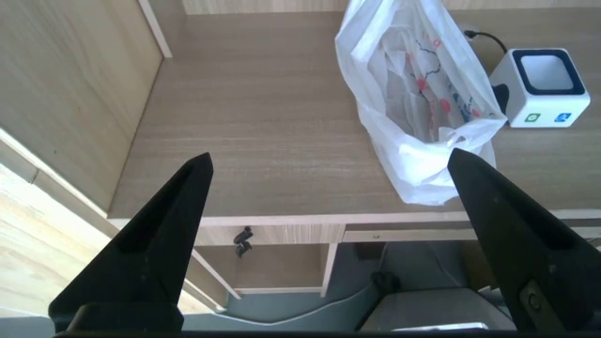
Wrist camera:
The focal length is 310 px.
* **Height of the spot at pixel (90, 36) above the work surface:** 14.1 cm.
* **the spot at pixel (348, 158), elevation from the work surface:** 0.0 cm.
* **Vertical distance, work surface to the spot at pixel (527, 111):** 3.7 cm.
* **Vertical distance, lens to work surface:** 36.6 cm.
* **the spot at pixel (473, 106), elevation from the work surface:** 6.5 cm.
